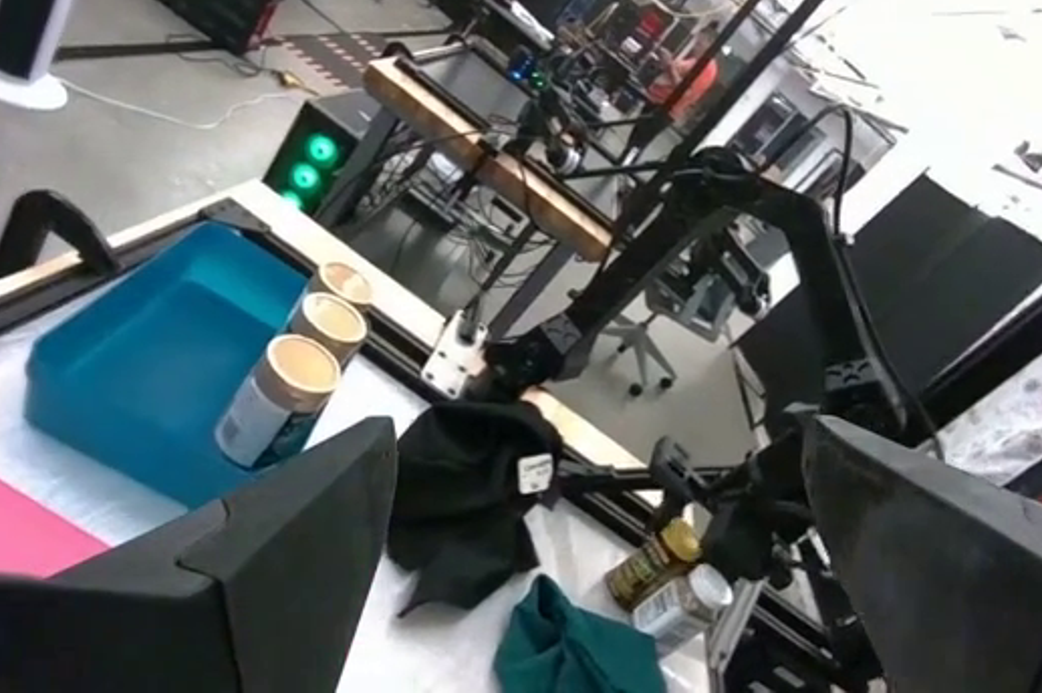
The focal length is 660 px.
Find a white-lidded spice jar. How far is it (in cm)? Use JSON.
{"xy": [289, 383], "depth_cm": 47.5}
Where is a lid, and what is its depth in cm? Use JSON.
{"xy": [710, 585], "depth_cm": 64.2}
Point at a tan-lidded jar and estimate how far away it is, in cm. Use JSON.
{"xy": [666, 559], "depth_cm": 68.0}
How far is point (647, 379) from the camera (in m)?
3.48
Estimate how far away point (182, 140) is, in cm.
244.5
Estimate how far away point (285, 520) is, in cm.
6.9
